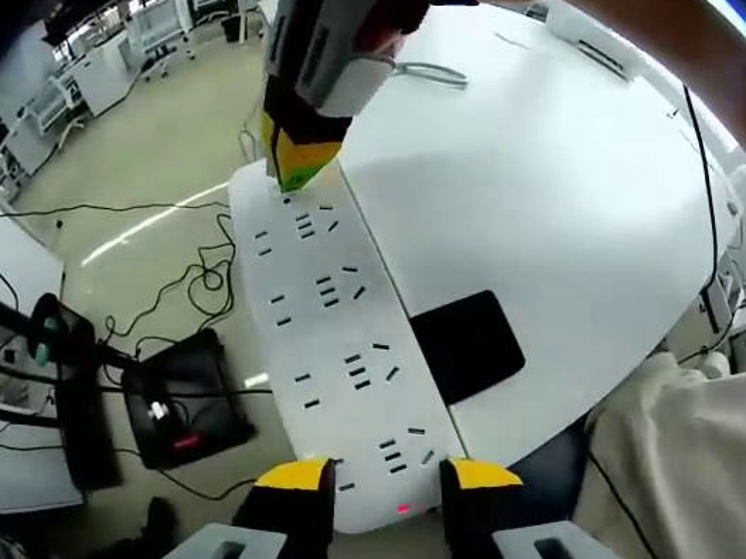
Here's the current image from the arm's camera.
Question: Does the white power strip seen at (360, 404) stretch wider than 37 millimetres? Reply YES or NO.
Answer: YES

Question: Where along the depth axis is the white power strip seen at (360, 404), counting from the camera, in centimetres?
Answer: Estimated at 13.0 centimetres.

